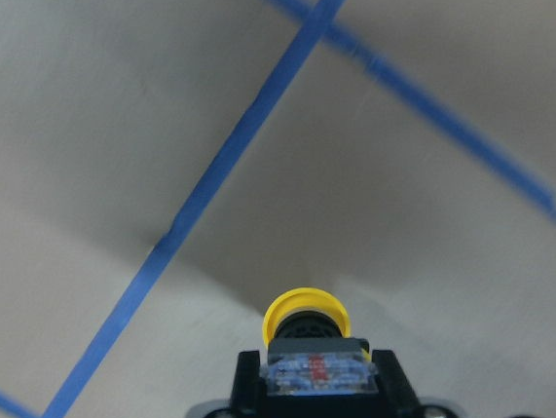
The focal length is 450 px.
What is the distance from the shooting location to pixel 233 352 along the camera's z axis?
0.235 meters

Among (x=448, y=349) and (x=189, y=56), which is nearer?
(x=189, y=56)

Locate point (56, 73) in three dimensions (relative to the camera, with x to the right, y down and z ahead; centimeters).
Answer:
(-10.5, -6.4, 21.6)

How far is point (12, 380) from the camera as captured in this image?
9.17 inches

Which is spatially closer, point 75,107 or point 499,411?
point 75,107

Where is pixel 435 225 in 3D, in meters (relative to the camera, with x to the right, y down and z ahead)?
(0.081, 0.008, 0.231)

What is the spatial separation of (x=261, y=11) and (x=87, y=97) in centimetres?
9.3

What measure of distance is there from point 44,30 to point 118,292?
131 millimetres

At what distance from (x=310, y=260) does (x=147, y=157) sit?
0.096 m

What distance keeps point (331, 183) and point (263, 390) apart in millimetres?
120

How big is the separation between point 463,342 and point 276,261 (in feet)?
0.358

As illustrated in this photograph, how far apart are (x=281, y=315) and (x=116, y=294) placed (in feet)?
0.298

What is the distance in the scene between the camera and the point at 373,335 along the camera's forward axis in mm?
236

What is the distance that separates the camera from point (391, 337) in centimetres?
23.7

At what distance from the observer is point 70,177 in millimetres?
222

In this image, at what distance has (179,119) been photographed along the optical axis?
0.723 ft

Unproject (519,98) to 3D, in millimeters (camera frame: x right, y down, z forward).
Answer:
(120, -55, 224)

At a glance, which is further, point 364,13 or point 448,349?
point 448,349

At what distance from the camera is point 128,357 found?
234 mm

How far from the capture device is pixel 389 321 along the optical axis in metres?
0.236

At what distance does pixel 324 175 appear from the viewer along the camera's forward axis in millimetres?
226
